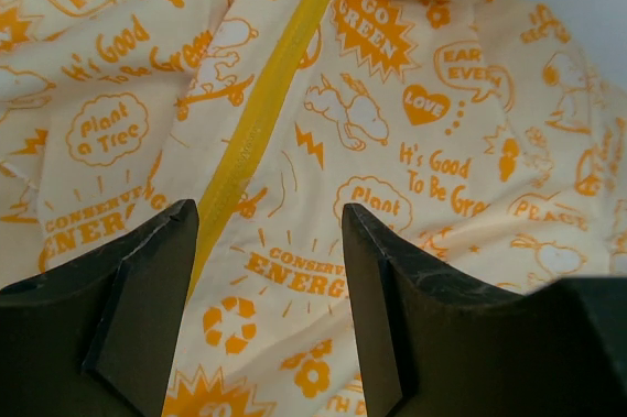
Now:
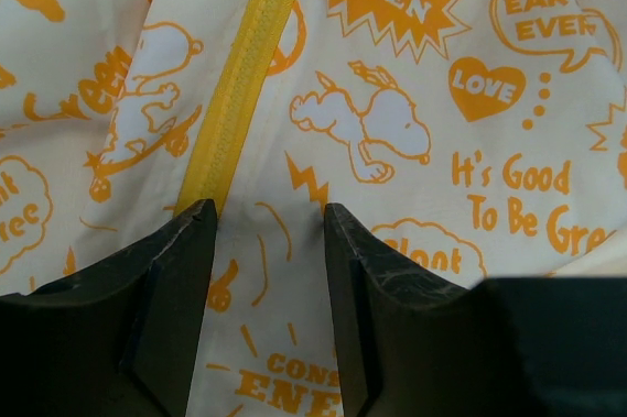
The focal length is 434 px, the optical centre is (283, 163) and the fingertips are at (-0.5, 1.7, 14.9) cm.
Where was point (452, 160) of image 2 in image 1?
[400, 146]
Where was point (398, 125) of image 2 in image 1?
[368, 118]
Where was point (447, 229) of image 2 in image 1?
[394, 187]
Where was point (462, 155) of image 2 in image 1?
[406, 145]
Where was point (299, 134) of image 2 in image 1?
[305, 111]
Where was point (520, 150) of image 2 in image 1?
[442, 147]
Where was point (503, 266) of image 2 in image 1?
[423, 216]
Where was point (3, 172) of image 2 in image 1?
[120, 102]
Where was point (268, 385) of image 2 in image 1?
[267, 265]
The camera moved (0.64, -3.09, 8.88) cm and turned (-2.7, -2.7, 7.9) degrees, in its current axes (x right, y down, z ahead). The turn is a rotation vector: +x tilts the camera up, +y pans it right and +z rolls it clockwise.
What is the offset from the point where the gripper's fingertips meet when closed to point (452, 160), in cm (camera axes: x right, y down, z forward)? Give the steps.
Match in image 1: (400, 146)
Lens distortion: small
Corrected for the turn = (400, 146) rotated by (2.7, 2.7, -7.9) degrees = (418, 107)
Parallax in y = 107 - 160 = -53 px
Pixels from centre = 107 - 163 = -56 px
Depth = (focal length * move down - pixels from centre * move ahead) / parallax = (434 * (-3.09) - (-56) * 8.88) / (-53) = (-1341.06 - (-497.28)) / (-53) = -843.78 / (-53) = 15.9 cm
Right of the camera = (x - centre x) * depth / focal length = (452 - 283) * 15.9 / 434 = 6.2 cm
Down from the camera = (y - centre y) * depth / focal length = (160 - 163) * 15.9 / 434 = -0.1 cm
Offset = (right, down, depth) - fingertips = (6.2, -0.1, 15.9) - (-0.5, 1.7, 14.9) = (6.7, -1.8, 1.0) cm
Would closing now pinch that exact spot? no
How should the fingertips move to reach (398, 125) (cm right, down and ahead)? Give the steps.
Match in image 1: (368, 118)
Lens distortion: small
Corrected for the turn = (368, 118) rotated by (2.7, 2.7, -7.9) degrees = (381, 84)
Parallax in y = 84 - 125 = -41 px
Pixels from centre = 84 - 163 = -79 px
Depth = (focal length * move down - pixels from centre * move ahead) / parallax = (434 * (-3.09) - (-79) * 8.88) / (-41) = (-1341.06 - (-701.52)) / (-41) = -639.54 / (-41) = 15.6 cm
Right of the camera = (x - centre x) * depth / focal length = (398 - 283) * 15.6 / 434 = 4.1 cm
Down from the camera = (y - centre y) * depth / focal length = (125 - 163) * 15.6 / 434 = -1.4 cm
Offset = (right, down, depth) - fingertips = (4.1, -1.4, 15.6) - (-0.5, 1.7, 14.9) = (4.6, -3.1, 0.7) cm
Would closing now pinch that exact spot? no
